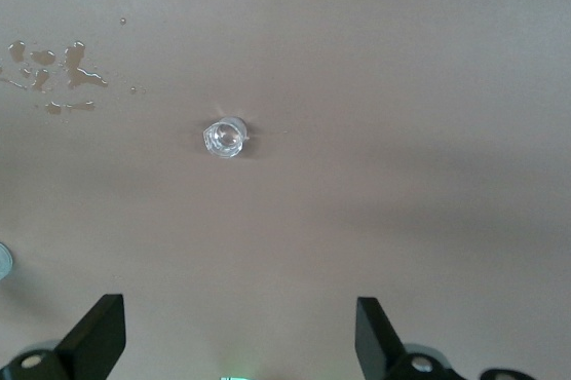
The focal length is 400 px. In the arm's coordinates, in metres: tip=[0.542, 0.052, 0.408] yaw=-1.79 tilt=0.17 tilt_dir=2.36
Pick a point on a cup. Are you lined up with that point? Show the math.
Cup: at (225, 138)
Going straight down, the gripper lands at: (285, 128)
Offset right in the picture ≈ -0.084 m
Offset up in the picture ≈ -0.011 m
Picture right, in the arm's axes = (cos(yaw), sin(yaw)) = (cos(-1.79), sin(-1.79)) = (-0.217, -0.976)
Picture up, in the arm's axes = (-sin(yaw), cos(yaw)) = (0.976, -0.217)
Move = offset right × picture right + offset up × picture up = -0.084 × (-0.217, -0.976) + (-0.011) × (0.976, -0.217) = (0.007, 0.084) m
Goal = tip + move = (0.542, 0.052) + (0.007, 0.084) = (0.549, 0.136) m
Distance to move = √(0.007² + 0.084²) = 0.084 m
Lined up (within 0.02 m)? 0.084 ≥ 0.02, so no
